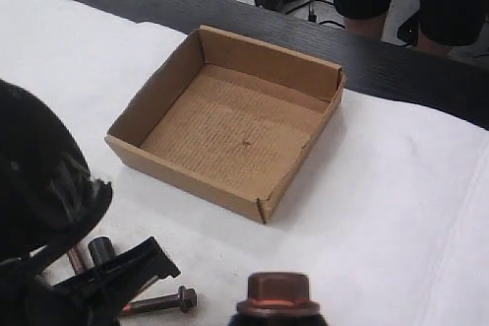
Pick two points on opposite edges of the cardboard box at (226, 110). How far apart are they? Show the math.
Actual span ~ 15.9 cm
Edges: (190, 193), (258, 40)
Span in pixels = sqrt((258 - 190)**2 + (193 - 40)**2) = 167 px
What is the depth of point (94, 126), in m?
0.469
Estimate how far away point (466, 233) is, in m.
0.382
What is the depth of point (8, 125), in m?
0.167
